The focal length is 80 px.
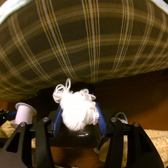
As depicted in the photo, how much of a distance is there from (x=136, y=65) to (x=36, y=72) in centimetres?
18.9

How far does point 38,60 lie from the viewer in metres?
0.089

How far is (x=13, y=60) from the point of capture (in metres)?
0.074

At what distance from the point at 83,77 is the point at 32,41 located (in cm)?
10.6

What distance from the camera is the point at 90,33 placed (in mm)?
73

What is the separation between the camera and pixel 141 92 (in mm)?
404

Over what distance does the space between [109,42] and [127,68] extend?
0.085 m

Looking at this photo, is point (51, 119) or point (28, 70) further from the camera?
point (28, 70)

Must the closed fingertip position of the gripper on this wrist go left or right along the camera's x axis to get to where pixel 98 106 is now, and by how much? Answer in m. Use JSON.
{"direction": "right", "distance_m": 0.026}

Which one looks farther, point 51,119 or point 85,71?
point 85,71

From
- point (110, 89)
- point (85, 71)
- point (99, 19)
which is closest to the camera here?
point (99, 19)

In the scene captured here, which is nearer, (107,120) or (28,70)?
(107,120)

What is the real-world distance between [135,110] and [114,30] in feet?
1.463

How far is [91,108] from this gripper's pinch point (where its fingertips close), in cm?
4.0

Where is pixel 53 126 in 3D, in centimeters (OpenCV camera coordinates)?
(-3.0, 4.3, 6.8)

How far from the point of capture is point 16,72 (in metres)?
0.093

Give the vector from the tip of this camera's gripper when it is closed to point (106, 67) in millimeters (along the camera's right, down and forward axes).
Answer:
(47, -66, 5)

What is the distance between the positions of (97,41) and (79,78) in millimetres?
79

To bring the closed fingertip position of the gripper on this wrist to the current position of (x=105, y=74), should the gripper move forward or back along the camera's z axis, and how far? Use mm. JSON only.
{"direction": "forward", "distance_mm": 25}

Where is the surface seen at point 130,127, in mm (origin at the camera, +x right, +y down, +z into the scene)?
(53, 47, 69)

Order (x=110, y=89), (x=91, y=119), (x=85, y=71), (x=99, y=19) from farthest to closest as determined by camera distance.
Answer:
(x=110, y=89) → (x=85, y=71) → (x=91, y=119) → (x=99, y=19)

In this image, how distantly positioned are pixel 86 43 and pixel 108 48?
31mm

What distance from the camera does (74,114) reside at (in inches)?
3.44

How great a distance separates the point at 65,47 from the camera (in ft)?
0.275

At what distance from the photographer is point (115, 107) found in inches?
15.07

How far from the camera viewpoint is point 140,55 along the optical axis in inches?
4.34

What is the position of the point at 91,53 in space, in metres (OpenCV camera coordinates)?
(0.010, -0.040, 0.098)
